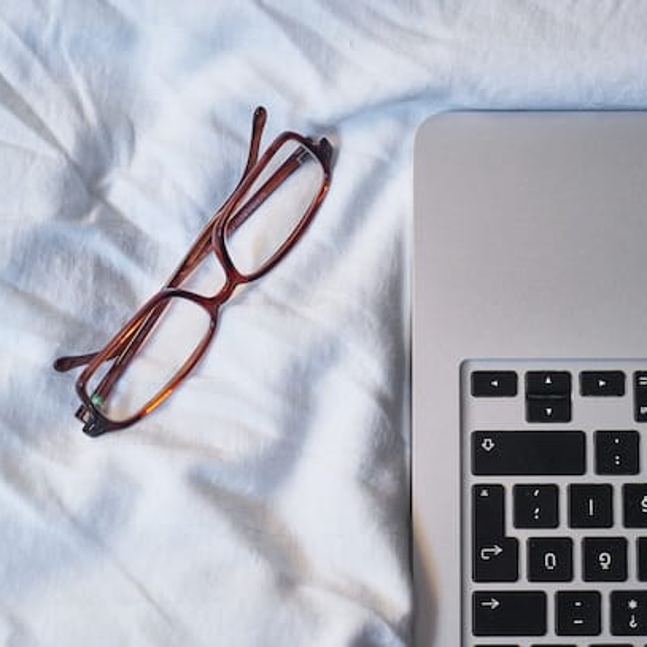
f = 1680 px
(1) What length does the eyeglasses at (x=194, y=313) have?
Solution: 0.136 m
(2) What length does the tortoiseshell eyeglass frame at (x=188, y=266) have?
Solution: 0.134 m
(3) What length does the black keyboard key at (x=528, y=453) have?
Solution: 0.039 m
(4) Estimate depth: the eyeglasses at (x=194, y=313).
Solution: 0.608 m
